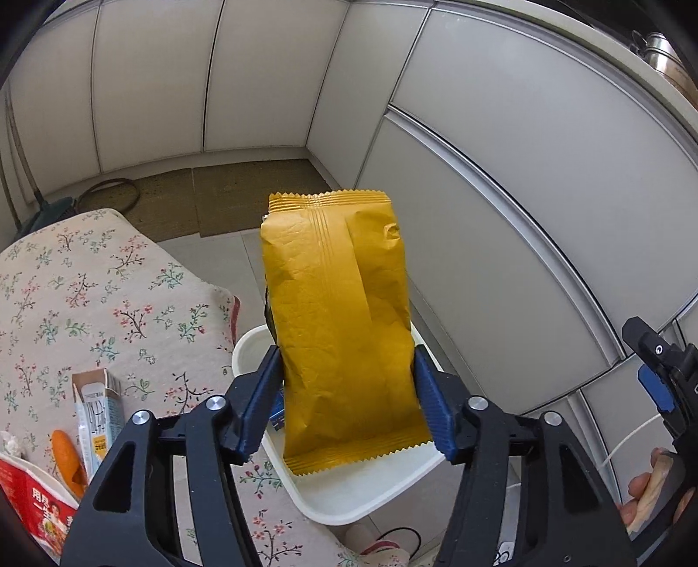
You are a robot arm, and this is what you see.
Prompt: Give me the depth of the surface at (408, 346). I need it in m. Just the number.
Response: 0.110

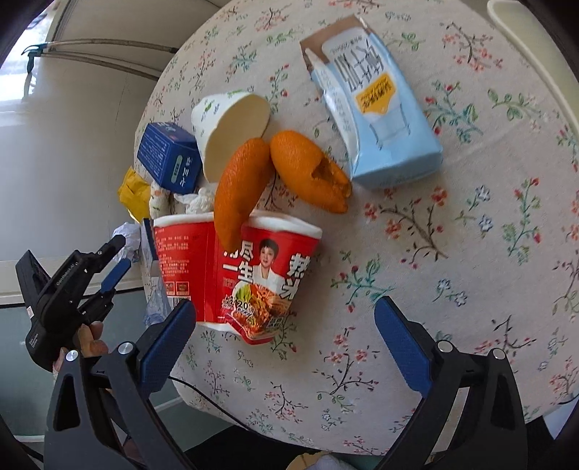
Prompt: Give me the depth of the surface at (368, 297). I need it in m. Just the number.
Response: 0.135

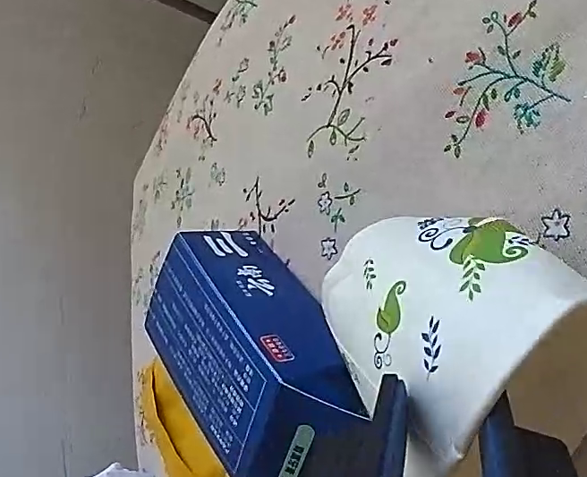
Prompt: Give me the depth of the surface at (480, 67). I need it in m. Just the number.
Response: 0.173

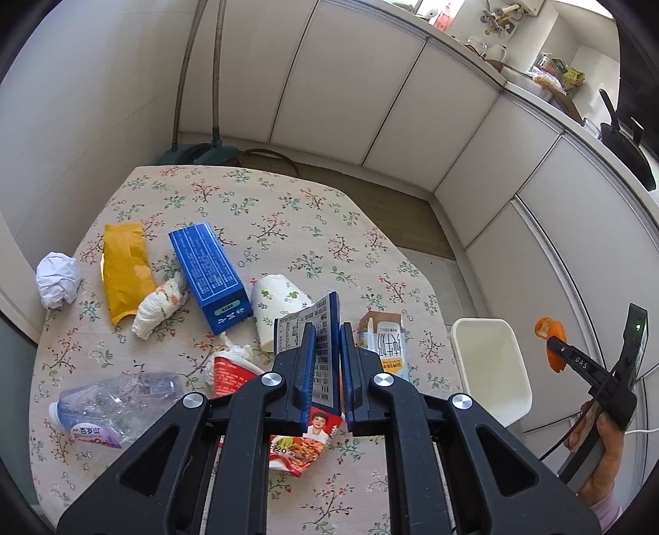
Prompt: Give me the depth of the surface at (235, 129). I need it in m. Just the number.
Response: 0.836

